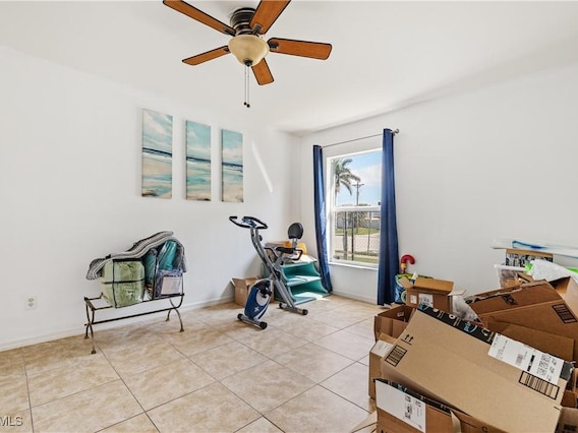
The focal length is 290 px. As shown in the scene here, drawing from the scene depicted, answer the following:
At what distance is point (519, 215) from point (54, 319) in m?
4.61

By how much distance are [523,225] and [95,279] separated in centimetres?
412

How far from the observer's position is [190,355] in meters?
2.41

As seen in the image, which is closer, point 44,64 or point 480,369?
point 480,369

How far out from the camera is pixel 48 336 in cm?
258

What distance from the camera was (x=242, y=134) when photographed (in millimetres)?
4210

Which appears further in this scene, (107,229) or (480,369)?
(107,229)

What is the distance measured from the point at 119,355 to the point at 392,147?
12.3 ft

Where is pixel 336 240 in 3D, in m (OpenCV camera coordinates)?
(0.75, 0.39, 4.71)

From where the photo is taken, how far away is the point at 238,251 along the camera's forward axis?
13.6 ft

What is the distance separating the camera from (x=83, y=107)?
2829mm

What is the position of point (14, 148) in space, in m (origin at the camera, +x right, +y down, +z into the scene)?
(-2.42, -0.60, 2.46)

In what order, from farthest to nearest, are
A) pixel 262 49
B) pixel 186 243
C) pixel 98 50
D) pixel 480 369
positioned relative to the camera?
pixel 186 243 → pixel 98 50 → pixel 262 49 → pixel 480 369

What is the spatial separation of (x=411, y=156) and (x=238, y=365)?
3108mm

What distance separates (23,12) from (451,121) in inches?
160

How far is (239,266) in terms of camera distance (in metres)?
4.15

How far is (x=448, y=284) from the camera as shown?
6.69 feet

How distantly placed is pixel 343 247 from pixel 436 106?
2.30m

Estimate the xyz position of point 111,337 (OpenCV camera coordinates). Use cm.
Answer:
(-171, 117, 272)

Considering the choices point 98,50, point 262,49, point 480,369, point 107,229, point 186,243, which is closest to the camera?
point 480,369

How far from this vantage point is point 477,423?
105cm

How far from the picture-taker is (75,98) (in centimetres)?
278
